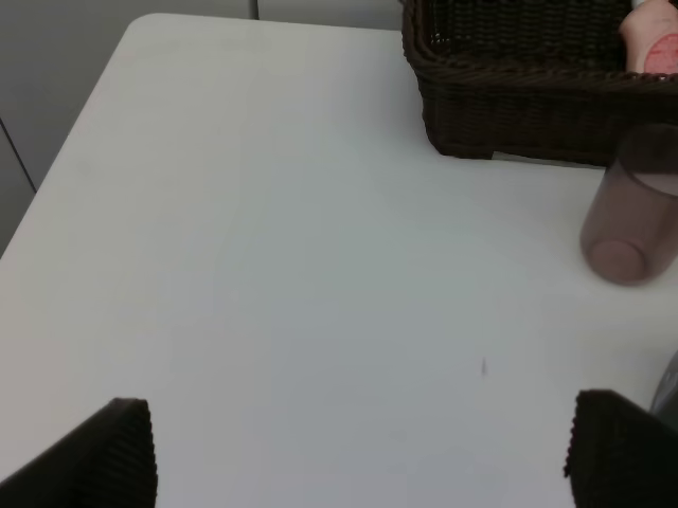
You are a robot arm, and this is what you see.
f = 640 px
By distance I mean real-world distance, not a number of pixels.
distance from pixel (225,254) to pixel (598,273) is roughly 11 inches
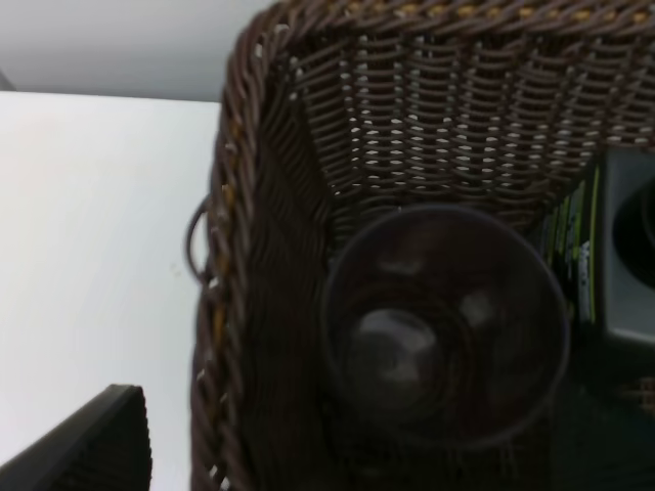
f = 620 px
distance from pixel (82,90) to pixel (219,301) is roughly 9 inches
